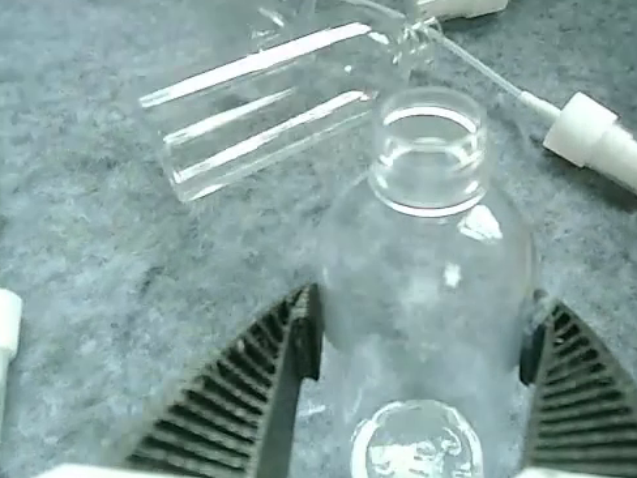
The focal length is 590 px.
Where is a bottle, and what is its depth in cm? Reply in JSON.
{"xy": [426, 248], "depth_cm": 10.8}
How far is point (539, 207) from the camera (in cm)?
21.4
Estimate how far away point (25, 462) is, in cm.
16.7
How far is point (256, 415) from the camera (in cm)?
9.1
